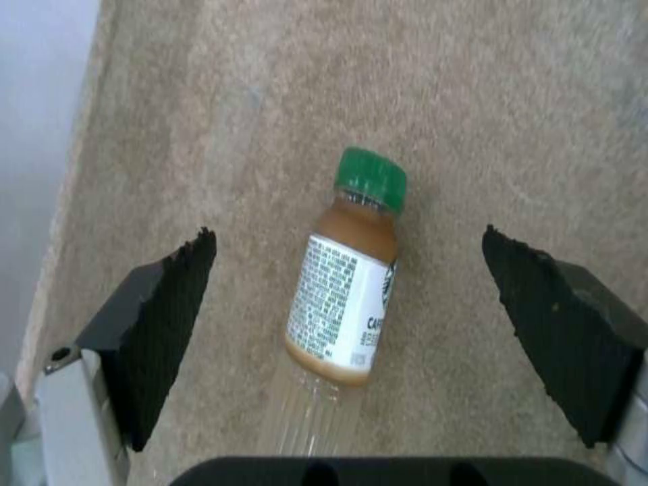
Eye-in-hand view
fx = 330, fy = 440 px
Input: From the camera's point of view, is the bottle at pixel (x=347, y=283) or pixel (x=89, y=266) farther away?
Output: pixel (x=89, y=266)
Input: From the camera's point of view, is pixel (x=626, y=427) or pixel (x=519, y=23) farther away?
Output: pixel (x=519, y=23)
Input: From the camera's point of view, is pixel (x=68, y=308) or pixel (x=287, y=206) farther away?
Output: pixel (x=68, y=308)
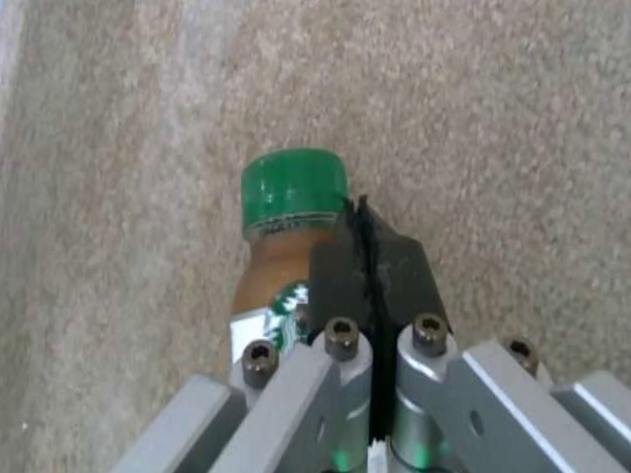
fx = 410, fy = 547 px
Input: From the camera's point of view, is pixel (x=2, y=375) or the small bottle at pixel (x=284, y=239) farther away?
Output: pixel (x=2, y=375)
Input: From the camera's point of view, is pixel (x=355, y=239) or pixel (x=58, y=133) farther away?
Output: pixel (x=58, y=133)
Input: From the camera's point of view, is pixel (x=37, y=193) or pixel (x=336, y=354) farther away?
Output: pixel (x=37, y=193)
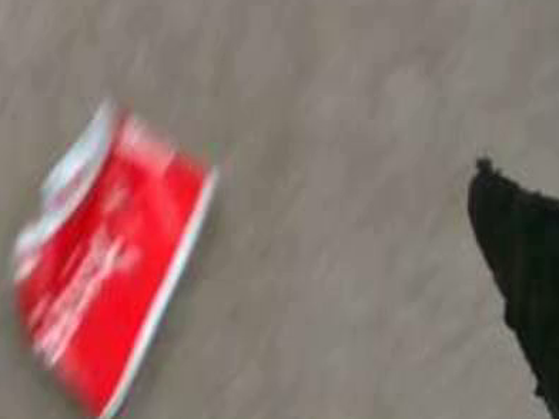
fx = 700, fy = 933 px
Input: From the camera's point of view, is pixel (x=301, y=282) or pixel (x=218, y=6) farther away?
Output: pixel (x=218, y=6)
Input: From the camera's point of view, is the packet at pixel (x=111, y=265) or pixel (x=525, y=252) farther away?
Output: packet at pixel (x=111, y=265)
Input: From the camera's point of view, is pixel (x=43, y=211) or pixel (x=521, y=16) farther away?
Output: pixel (x=521, y=16)
